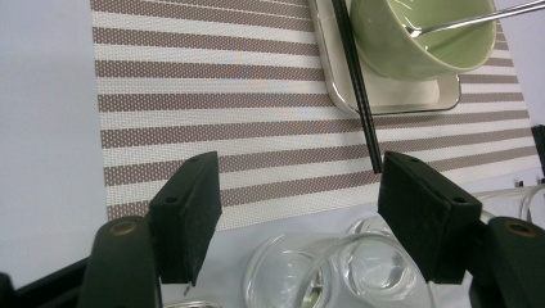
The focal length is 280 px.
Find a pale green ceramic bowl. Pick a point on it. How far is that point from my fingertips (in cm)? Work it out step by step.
Where the fingertips would meet: at (296, 172), depth ≈ 11.4 cm
Pale green ceramic bowl: at (449, 51), depth ≈ 24.8 cm
Forward = object depth - fingertip depth = 24.8 - 11.4 = 13.4 cm
Right of the fingertips ≈ 14.8 cm
Down from the fingertips ≈ -9.9 cm
Total distance = √(forward² + right² + down²) = √(13.4² + 14.8² + (-9.9)²) = 22.3 cm
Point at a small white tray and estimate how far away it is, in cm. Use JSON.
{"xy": [396, 96], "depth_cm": 25.9}
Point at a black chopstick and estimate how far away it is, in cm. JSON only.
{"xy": [343, 18], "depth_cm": 22.5}
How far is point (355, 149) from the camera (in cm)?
23.4
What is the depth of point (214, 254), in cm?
17.6
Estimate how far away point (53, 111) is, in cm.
15.9
